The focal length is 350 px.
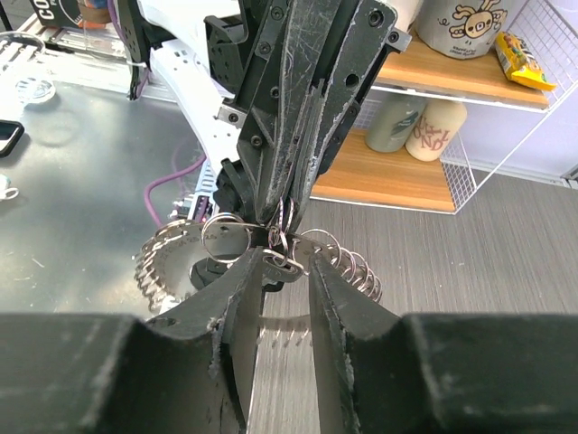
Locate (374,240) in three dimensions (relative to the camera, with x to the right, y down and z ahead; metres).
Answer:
(0.144, 0.040, 0.609)

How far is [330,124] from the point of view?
17.0 centimetres

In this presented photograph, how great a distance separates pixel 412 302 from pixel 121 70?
71.7 cm

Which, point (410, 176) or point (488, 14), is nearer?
point (488, 14)

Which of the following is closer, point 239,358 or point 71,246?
point 239,358

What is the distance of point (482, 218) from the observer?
27.02 inches

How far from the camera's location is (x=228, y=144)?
0.466 m

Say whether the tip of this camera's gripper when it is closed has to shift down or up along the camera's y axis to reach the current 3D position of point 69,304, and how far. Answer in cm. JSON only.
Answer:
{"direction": "down", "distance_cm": 9.8}

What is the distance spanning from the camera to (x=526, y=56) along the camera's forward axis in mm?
485

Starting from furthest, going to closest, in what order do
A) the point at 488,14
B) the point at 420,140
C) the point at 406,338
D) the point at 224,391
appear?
the point at 420,140 → the point at 488,14 → the point at 224,391 → the point at 406,338

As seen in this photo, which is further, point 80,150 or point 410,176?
point 410,176

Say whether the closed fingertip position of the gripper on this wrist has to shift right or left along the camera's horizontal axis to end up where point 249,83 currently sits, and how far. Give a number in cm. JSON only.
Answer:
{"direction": "left", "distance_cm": 2.1}

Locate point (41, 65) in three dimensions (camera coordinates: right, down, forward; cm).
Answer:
(-49.4, -29.9, 69.3)

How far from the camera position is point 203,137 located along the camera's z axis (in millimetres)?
471

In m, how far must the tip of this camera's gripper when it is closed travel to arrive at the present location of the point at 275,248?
0.012

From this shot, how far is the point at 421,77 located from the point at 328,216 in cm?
26.3

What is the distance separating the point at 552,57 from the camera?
0.519 metres

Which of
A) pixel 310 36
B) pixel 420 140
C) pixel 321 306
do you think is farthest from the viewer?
pixel 420 140

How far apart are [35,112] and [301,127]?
669 mm

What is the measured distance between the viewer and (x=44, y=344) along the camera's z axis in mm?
33

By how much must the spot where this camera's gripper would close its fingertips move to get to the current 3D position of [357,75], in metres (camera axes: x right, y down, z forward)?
(0.036, -0.089, 0.028)

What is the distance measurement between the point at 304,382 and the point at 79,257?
0.360m

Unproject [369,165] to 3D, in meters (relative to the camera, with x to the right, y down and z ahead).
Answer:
(0.154, -0.098, 0.686)

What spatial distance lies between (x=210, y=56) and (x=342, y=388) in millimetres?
337

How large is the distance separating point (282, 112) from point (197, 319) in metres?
0.114

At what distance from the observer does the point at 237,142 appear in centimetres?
21.1

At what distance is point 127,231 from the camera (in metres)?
0.535
